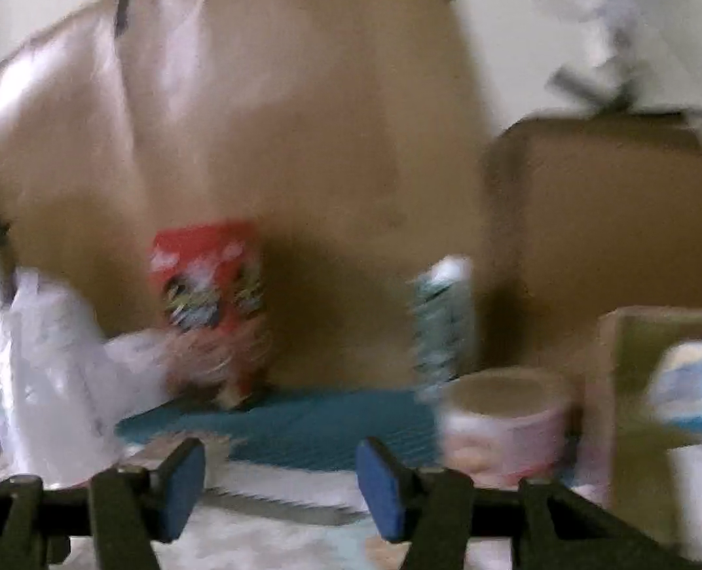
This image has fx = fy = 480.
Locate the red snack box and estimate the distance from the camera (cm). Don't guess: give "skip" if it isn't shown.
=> (213, 304), 45.3 centimeters
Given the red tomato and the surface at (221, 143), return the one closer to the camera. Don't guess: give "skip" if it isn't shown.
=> skip
